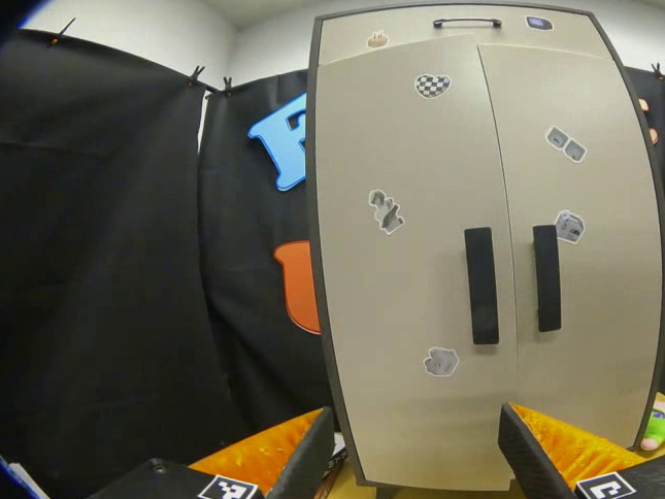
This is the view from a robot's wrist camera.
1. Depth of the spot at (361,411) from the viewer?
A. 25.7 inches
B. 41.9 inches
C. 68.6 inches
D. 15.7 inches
D
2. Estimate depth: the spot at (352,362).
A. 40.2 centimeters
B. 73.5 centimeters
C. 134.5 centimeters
A
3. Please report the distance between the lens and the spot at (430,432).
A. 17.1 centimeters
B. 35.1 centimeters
B
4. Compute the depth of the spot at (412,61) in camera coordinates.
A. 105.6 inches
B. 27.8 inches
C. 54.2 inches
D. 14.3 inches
D
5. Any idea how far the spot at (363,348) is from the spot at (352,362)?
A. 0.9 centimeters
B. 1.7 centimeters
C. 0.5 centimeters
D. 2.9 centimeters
D
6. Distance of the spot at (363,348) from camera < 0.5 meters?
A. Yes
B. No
A
